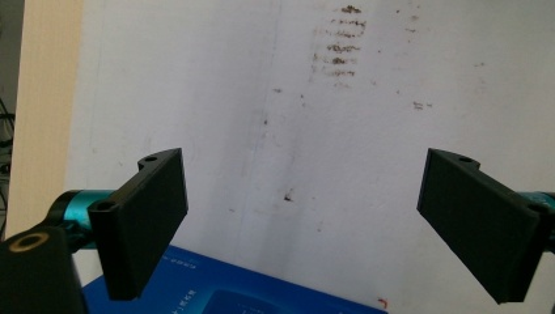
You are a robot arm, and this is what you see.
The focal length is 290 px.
Query: Could you tell me how far apart the point at (x=12, y=175) and the point at (x=174, y=59) really are? Reply in plain English.
Result: The distance from the point at (x=12, y=175) to the point at (x=174, y=59) is 10.1 inches.
Query: Quick check: how far is the point at (x=207, y=39) from the point at (x=339, y=127)? Reply in plain English.
Result: The point at (x=207, y=39) and the point at (x=339, y=127) are 5.9 inches apart.
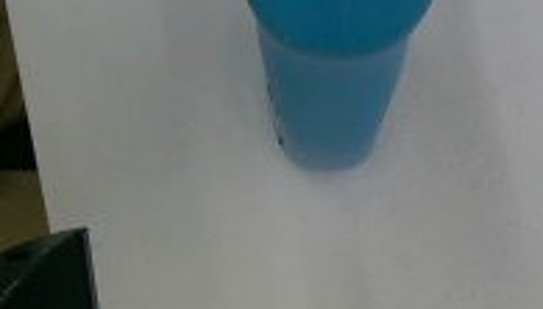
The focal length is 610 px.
Query: Could you tell me how far apart the point at (x=254, y=70) and the point at (x=238, y=207) really are? Reply in plain English.
Result: The distance from the point at (x=254, y=70) to the point at (x=238, y=207) is 2.6 inches.
Query: Quick check: how far is the point at (x=335, y=182) from the point at (x=165, y=171)? Reply in plain English.
Result: The point at (x=335, y=182) and the point at (x=165, y=171) are 3.1 inches apart.
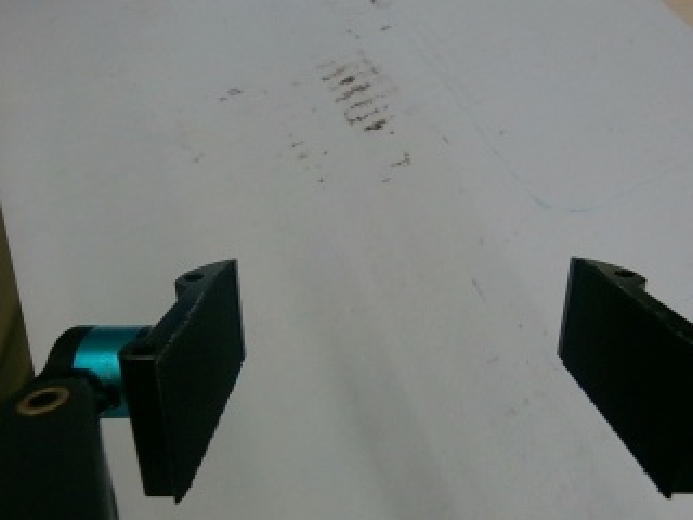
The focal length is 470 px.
Query: Could you tell me how far apart the point at (x=14, y=408) and the point at (x=546, y=313) really are? Reply in plain English.
Result: The distance from the point at (x=14, y=408) to the point at (x=546, y=313) is 10.1 inches.
Query: Quick check: how far is the point at (x=245, y=393) from the point at (x=570, y=83)? Reply in plain English.
Result: The point at (x=245, y=393) and the point at (x=570, y=83) are 11.9 inches apart.
